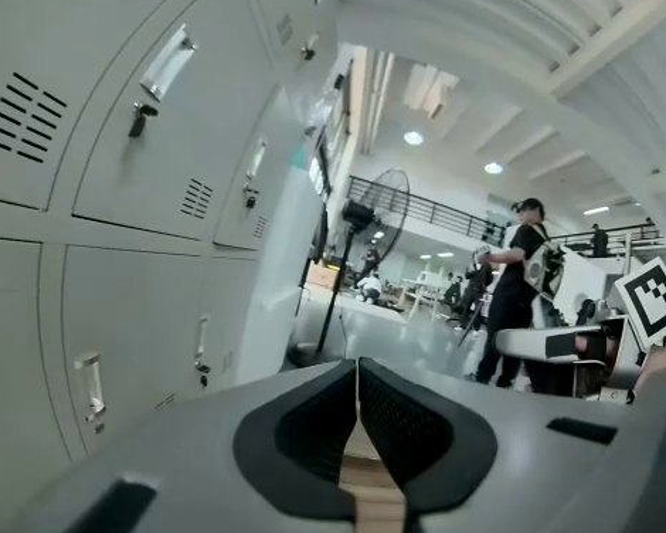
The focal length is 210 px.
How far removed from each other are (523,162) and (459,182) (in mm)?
1743

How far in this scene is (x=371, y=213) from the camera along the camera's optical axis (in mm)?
1339

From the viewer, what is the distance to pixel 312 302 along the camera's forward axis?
312.6cm

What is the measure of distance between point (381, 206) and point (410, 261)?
13.056 ft

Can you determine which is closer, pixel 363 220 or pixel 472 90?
pixel 363 220

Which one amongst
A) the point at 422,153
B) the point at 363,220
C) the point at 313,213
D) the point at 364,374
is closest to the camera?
the point at 364,374

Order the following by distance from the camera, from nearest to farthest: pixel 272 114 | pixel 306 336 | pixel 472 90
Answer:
pixel 272 114, pixel 306 336, pixel 472 90

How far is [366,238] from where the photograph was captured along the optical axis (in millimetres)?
1416

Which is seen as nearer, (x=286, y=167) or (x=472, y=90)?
(x=286, y=167)

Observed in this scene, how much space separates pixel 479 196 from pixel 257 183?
609.0 centimetres

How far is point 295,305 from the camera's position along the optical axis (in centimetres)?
119.2

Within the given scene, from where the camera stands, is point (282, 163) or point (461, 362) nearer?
point (282, 163)

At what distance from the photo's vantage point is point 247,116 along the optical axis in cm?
40.8

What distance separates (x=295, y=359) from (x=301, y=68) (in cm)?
149.1

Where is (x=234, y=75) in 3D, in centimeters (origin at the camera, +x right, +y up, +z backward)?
(-19.8, 36.2, -31.0)

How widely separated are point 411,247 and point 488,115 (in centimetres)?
354.3

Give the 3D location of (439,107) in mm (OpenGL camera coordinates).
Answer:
(2199, 3363, -3492)

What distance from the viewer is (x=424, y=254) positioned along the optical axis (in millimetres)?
5018

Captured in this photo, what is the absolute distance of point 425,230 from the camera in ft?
16.540

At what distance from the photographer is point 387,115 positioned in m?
4.658

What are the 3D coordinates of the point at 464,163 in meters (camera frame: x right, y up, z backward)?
(3.477, 2.752, -4.741)

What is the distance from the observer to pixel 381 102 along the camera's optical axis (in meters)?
3.958

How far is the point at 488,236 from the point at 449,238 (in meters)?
1.176
